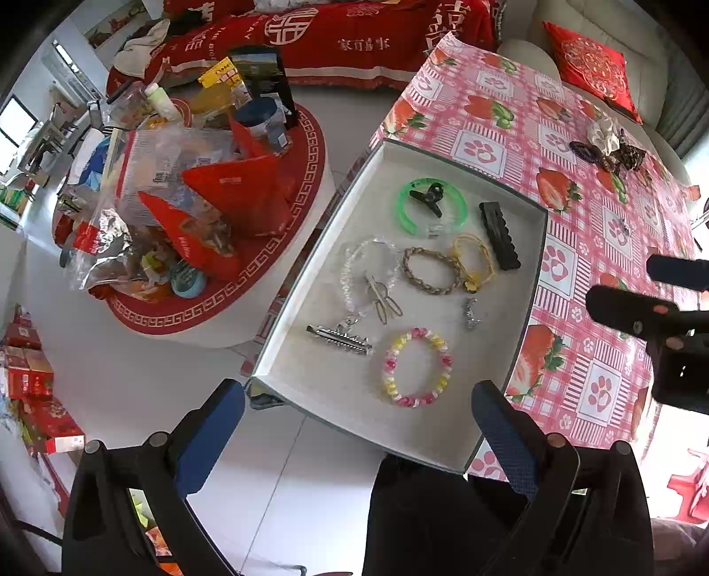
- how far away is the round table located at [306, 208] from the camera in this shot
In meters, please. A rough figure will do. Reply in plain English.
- Seen from the camera, the round table located at [306, 208] lies at a depth of 0.52 m.
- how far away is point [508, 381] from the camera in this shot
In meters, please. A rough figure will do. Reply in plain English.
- Seen from the camera, point [508, 381] lies at a depth of 0.21 m.
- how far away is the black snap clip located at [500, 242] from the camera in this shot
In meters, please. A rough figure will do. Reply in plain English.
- Seen from the camera, the black snap clip located at [500, 242] lies at a depth of 0.26 m.
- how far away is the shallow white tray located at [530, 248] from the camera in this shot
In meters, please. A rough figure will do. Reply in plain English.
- Seen from the camera, the shallow white tray located at [530, 248] lies at a depth of 0.26 m.
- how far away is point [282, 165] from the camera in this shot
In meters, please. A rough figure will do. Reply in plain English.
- Seen from the camera, point [282, 165] lies at a depth of 0.56 m.
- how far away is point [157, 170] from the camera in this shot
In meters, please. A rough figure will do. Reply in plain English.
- Seen from the camera, point [157, 170] lies at a depth of 0.43 m.
